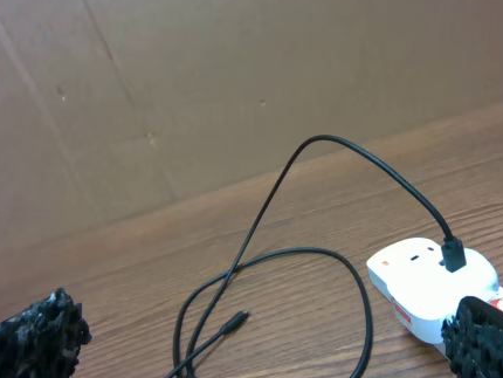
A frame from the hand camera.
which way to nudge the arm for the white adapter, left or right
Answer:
right
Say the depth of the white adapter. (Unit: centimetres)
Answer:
about 26.1 cm
